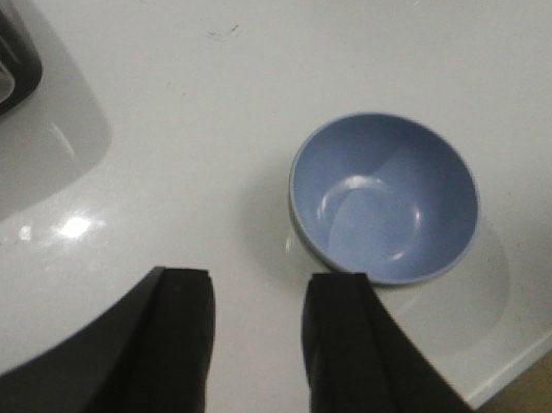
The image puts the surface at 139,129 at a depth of 0.460 meters.
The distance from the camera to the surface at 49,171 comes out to 0.443 meters.
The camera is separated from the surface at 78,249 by 0.415 meters.
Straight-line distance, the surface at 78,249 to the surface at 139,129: 0.121 meters.
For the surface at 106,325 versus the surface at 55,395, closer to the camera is the surface at 55,395.
